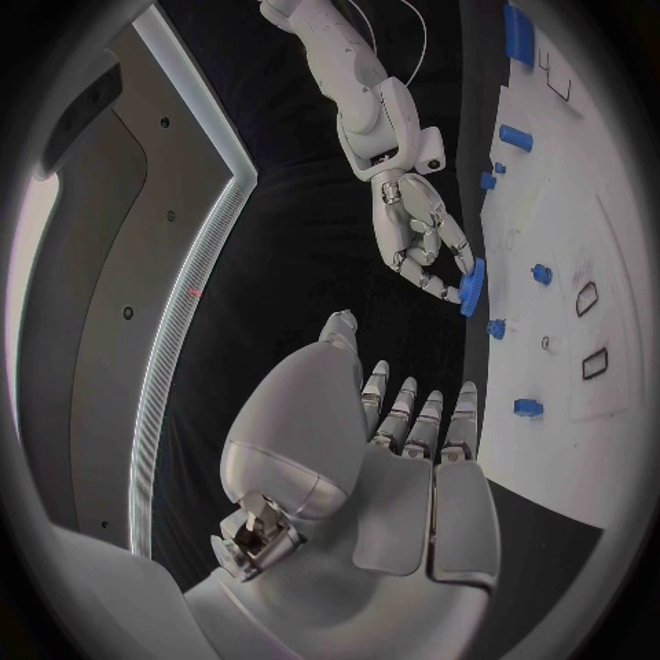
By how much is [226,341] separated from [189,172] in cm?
106.5

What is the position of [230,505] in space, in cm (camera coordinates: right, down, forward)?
(-43.0, 58.5, 59.1)

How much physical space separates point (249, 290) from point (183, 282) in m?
0.652

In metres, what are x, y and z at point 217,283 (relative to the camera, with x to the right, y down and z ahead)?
(-0.773, -0.254, 1.116)

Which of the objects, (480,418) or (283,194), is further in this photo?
(283,194)

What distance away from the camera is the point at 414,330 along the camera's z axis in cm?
55.8

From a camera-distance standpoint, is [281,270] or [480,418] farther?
[281,270]

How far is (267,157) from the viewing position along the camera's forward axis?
1.257m

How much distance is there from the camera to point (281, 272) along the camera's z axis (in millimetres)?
876

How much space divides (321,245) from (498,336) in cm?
77.1

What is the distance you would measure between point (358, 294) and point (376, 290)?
6.6 centimetres

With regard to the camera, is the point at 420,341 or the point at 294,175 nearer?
the point at 420,341

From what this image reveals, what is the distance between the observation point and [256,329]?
826mm

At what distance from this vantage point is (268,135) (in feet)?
3.494

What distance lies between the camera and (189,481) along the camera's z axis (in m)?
0.730

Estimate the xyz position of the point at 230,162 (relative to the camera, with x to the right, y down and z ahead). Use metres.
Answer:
(-0.847, -1.112, 1.183)

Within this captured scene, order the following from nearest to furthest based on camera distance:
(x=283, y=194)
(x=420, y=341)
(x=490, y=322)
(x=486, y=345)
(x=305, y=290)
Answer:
(x=490, y=322) → (x=486, y=345) → (x=420, y=341) → (x=305, y=290) → (x=283, y=194)

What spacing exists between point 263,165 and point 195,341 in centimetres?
129.7

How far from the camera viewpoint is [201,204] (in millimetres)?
1094

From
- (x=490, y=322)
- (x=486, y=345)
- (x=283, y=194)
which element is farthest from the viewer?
(x=283, y=194)

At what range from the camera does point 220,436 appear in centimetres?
73.0

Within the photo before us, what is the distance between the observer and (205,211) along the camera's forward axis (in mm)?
1144

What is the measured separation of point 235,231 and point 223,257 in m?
0.194
